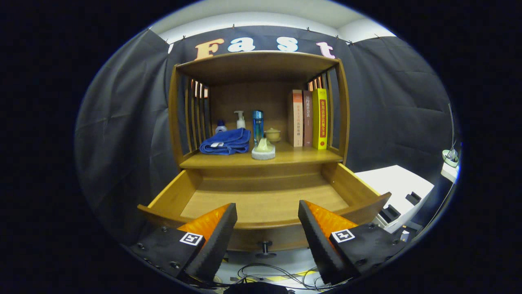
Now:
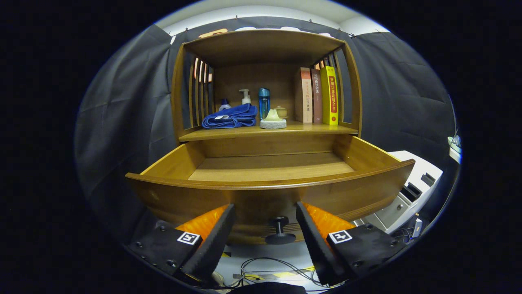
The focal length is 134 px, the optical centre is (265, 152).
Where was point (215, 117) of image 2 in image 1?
[211, 144]
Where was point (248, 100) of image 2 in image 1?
[242, 123]
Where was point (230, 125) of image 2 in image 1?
[225, 152]
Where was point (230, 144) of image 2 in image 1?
[225, 168]
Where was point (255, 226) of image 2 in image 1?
[244, 245]
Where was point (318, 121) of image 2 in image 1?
[308, 144]
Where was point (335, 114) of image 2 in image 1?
[324, 139]
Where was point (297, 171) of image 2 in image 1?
[284, 195]
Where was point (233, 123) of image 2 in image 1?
[228, 150]
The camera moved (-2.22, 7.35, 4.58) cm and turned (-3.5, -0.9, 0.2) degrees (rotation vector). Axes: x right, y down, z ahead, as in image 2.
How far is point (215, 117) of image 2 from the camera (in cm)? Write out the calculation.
In image 1: (211, 144)
Lens distortion: too large to triangulate
Estimated depth ≈ 41.5 cm
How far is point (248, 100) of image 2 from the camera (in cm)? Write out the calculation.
In image 1: (242, 123)
Lens distortion: too large to triangulate
Estimated depth ≈ 60.4 cm
